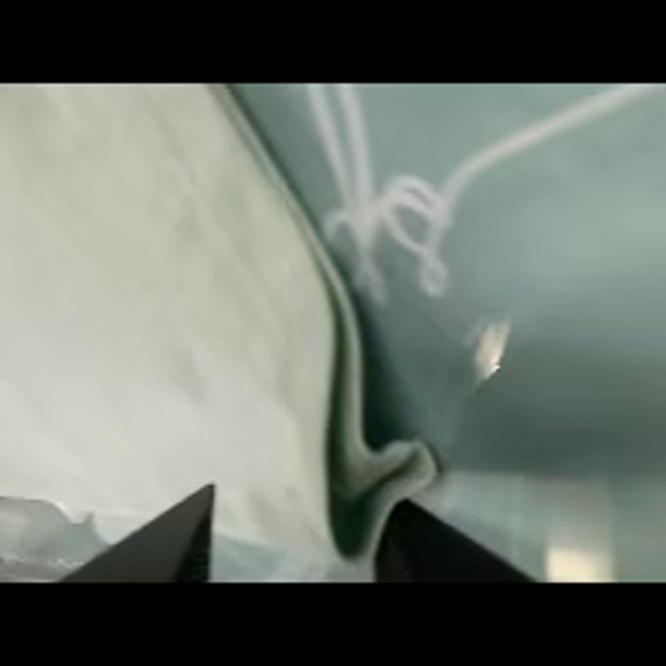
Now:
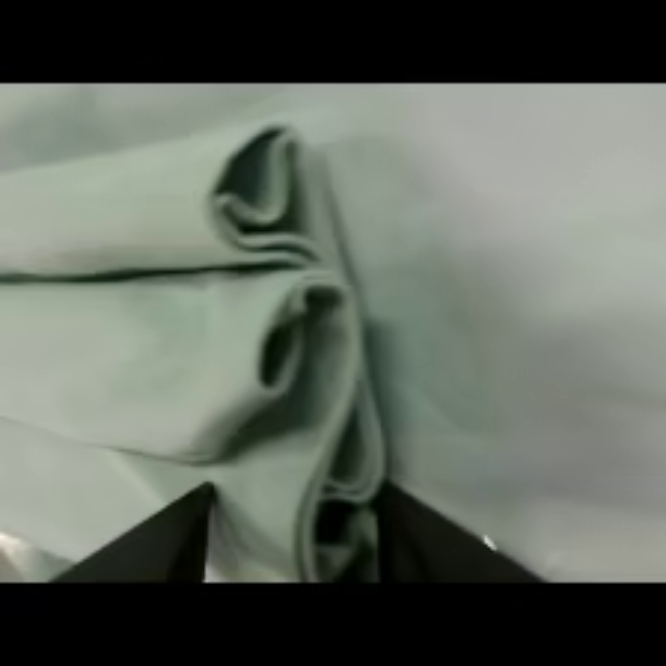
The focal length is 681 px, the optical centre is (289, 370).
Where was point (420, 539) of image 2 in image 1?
on the gripper
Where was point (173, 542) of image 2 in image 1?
on the gripper
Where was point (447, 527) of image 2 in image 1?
on the gripper
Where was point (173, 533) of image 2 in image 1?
on the gripper
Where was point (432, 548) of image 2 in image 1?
on the gripper
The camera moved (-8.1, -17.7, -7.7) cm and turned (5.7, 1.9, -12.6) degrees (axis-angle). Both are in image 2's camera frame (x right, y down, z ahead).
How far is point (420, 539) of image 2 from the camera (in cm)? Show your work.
Match in image 1: it moves with the camera, so can't triangulate
Depth by eye ≈ 15.5 cm
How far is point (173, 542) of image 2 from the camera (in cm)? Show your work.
Match in image 1: it moves with the camera, so can't triangulate
Depth by eye ≈ 15.1 cm
